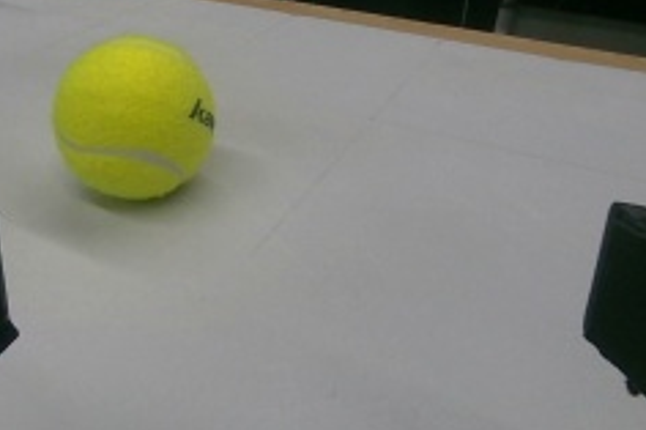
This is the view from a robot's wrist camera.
Quick check: width of the tennis ball near x=135, y=105? 6.1 cm
